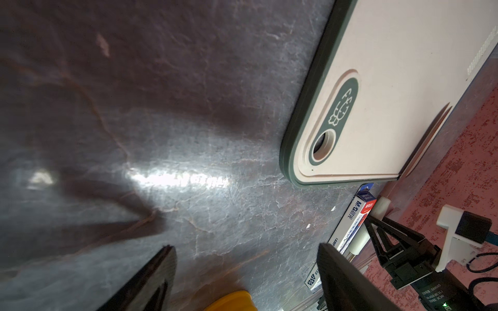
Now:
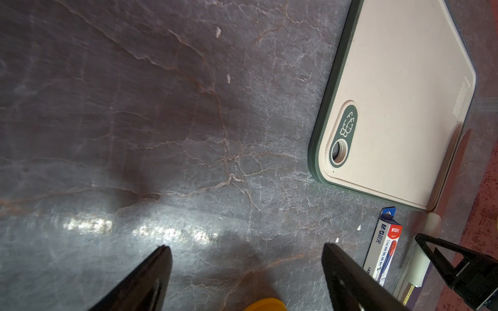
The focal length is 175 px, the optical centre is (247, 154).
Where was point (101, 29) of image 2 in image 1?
out of view
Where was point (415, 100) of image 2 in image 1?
[434, 58]
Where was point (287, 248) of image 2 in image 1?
[250, 251]
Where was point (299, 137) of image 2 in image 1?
[267, 133]
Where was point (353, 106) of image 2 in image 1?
[354, 80]
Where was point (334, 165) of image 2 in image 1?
[314, 164]
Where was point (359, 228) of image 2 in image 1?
[333, 209]
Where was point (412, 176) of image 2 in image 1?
[400, 149]
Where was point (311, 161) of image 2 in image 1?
[283, 164]
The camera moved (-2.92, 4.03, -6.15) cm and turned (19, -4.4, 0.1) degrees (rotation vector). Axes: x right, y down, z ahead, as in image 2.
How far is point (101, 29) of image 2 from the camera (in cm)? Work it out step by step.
Match in image 1: out of view, so can't triangulate
Estimated depth ≈ 9.5 cm
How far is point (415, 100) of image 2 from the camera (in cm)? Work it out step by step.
Match in image 1: (434, 58)
Lens distortion: small, but non-square pixels can throw off triangulation
Estimated depth ≈ 25.2 cm
